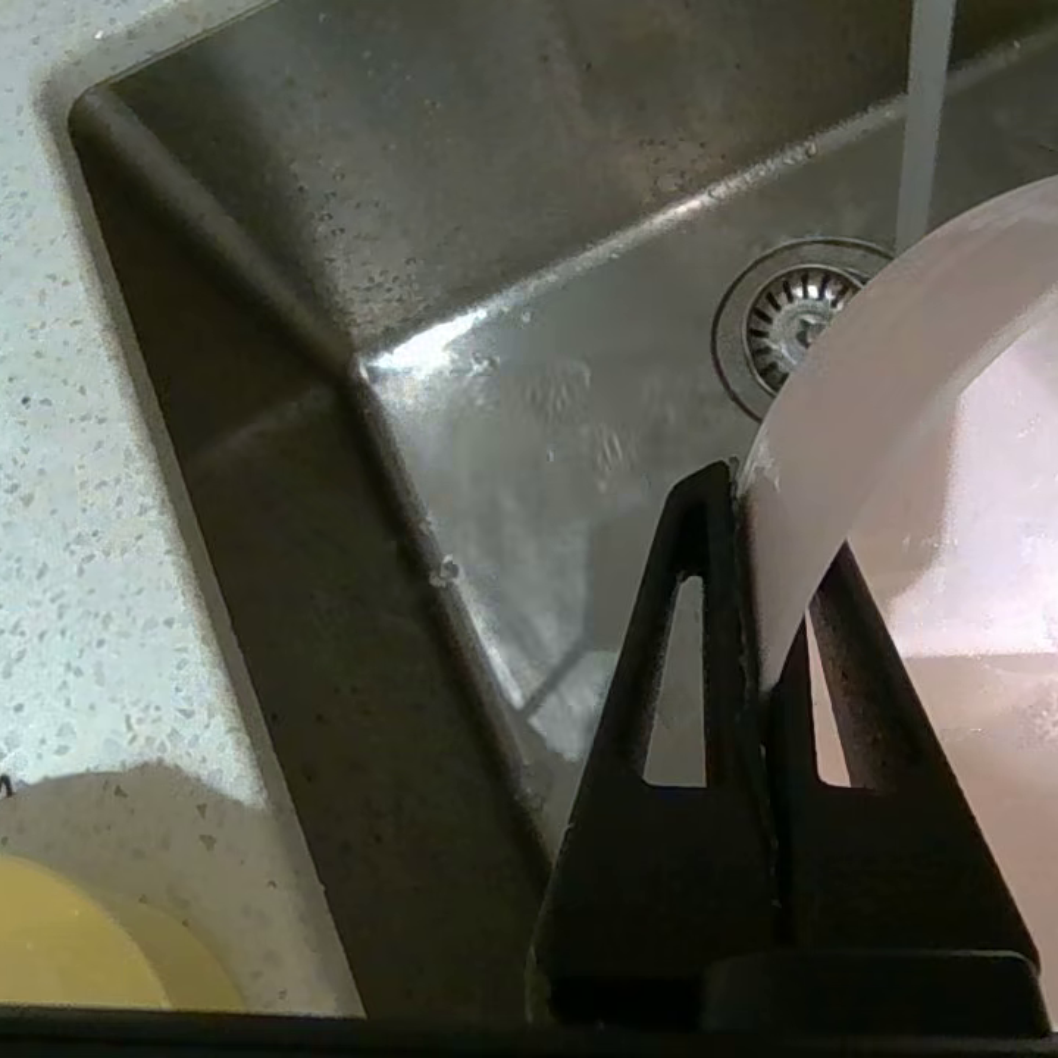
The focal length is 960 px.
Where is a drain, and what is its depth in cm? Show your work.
Position in the image: (788, 296)
Endpoints: (723, 380), (836, 240)
Size in the image = sqrt((836 - 723)^2 + (380 - 240)^2) = 180 px
Actual size: about 10.2 cm
Distance from the camera = focal length * actual size / size in the image = 960 * 10.2 / 180 = 54.4 cm
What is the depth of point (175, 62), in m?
0.349
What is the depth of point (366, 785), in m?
0.301
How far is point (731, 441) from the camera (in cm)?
50.2
